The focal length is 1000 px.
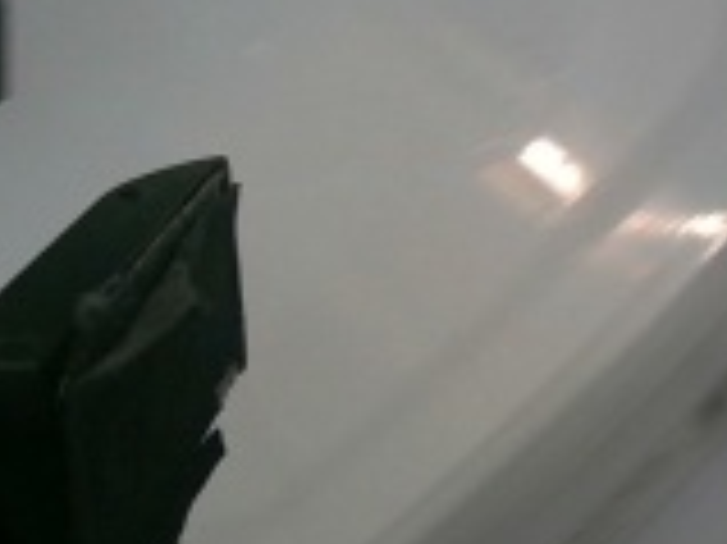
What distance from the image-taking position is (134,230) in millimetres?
79

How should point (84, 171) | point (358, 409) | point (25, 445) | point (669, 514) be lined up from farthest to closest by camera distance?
point (84, 171) > point (358, 409) > point (669, 514) > point (25, 445)

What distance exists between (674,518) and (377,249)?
7.0 cm

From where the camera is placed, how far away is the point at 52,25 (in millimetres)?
244

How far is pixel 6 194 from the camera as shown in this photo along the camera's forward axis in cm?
22.9

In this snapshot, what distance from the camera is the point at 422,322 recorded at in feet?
0.572

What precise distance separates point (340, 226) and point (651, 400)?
2.63 inches

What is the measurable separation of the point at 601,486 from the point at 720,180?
0.177 ft

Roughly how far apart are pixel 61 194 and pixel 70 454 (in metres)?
0.165

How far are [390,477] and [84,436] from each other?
0.104 m

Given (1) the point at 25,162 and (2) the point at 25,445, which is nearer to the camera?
(2) the point at 25,445

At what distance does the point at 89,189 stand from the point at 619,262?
0.116 meters

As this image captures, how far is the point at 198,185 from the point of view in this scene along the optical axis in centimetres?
8.5

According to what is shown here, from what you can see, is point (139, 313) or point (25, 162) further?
point (25, 162)

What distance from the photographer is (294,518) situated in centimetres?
17.0

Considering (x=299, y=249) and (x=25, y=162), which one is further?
(x=25, y=162)

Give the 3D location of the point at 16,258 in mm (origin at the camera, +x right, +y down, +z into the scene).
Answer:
(-71, -4, 220)

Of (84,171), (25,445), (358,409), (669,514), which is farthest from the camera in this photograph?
(84,171)

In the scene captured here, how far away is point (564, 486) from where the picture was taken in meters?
0.153

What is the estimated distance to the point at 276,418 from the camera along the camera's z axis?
0.180 meters

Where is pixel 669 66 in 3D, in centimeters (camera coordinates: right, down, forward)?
(5.6, -3.7, 17.3)

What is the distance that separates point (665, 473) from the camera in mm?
148

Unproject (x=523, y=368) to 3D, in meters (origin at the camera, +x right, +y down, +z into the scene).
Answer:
(0.026, 0.015, 0.162)
